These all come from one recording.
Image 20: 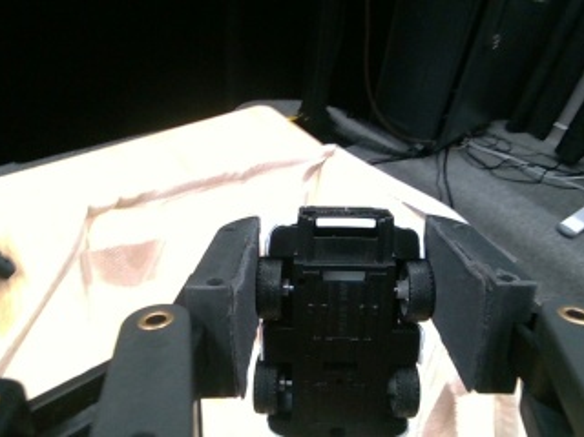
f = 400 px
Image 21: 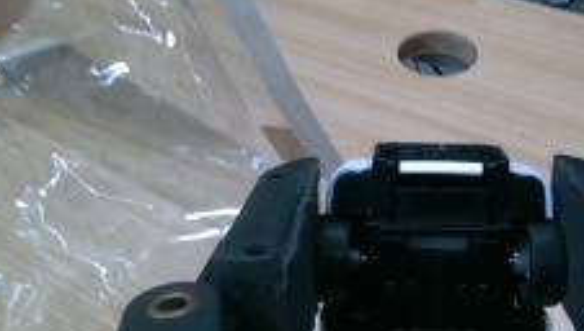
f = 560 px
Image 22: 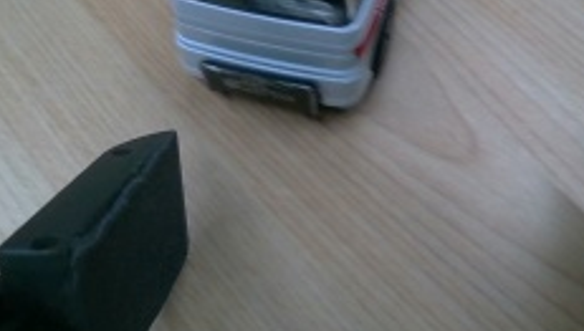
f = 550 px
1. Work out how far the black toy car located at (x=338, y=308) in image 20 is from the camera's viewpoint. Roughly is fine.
Approx. 9 centimetres
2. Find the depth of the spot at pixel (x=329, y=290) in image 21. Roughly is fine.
Approx. 9 centimetres
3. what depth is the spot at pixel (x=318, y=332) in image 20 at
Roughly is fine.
Approx. 9 centimetres
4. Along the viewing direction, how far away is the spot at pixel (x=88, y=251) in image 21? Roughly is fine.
Approx. 26 centimetres
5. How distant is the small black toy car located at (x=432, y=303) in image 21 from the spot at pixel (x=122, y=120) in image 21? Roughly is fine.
Approx. 26 centimetres
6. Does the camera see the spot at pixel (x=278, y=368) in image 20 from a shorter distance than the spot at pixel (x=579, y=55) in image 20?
Yes
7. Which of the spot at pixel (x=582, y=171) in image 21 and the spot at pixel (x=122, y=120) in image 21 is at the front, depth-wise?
The spot at pixel (x=582, y=171) in image 21
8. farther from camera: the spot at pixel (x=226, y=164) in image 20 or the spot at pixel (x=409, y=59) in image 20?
The spot at pixel (x=409, y=59) in image 20
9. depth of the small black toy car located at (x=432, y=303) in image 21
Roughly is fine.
Approx. 9 centimetres
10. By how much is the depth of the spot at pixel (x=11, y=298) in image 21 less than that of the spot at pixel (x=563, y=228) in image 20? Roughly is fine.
111 centimetres
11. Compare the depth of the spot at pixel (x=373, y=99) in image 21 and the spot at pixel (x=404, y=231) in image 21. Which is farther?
The spot at pixel (x=373, y=99) in image 21
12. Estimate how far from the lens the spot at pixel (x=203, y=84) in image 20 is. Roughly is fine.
Approx. 134 centimetres
